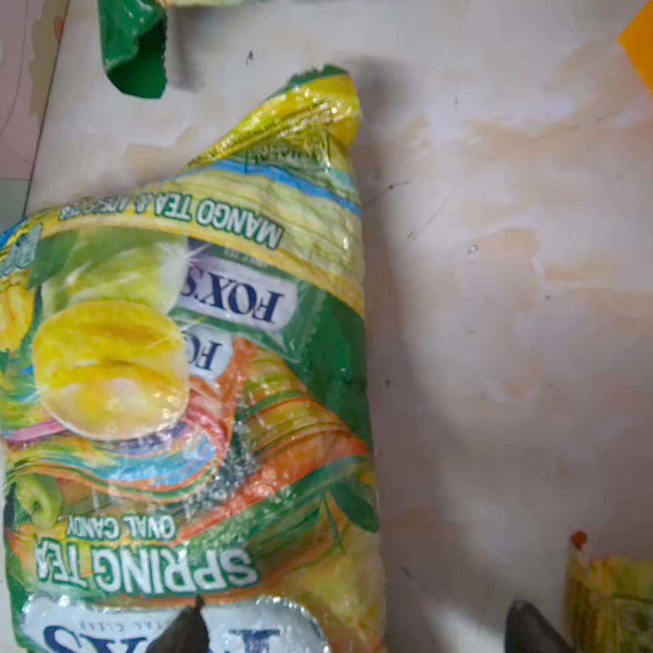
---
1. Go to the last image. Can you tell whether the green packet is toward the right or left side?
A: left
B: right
A: left
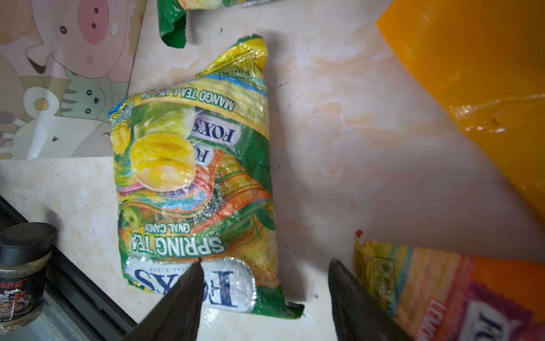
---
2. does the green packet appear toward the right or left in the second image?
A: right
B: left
B: left
